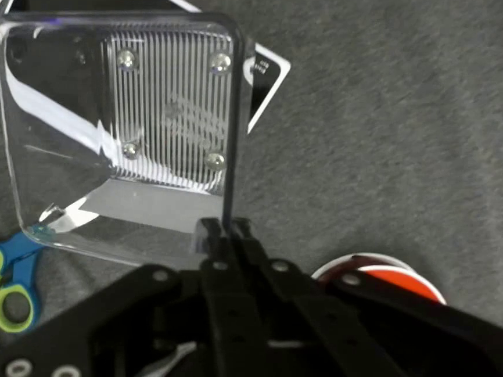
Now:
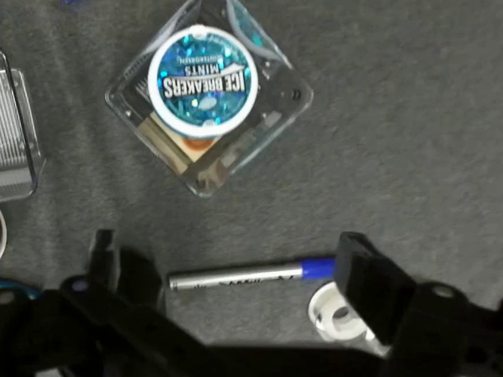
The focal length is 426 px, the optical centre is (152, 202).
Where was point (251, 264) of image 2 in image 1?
out of view
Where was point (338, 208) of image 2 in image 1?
out of view
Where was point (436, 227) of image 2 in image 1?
out of view
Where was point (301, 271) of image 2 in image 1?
out of view
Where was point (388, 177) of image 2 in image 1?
out of view
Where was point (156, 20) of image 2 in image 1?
out of view
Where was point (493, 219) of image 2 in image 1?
out of view
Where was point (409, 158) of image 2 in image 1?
out of view
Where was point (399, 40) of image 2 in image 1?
out of view
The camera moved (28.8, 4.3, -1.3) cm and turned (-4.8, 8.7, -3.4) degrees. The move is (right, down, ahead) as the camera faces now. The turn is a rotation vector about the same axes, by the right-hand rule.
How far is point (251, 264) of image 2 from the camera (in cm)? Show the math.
Match in image 1: out of view, so can't triangulate
Estimated depth ≈ 39.3 cm
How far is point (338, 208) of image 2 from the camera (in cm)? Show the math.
Match in image 1: out of view, so can't triangulate
Estimated depth ≈ 37.9 cm
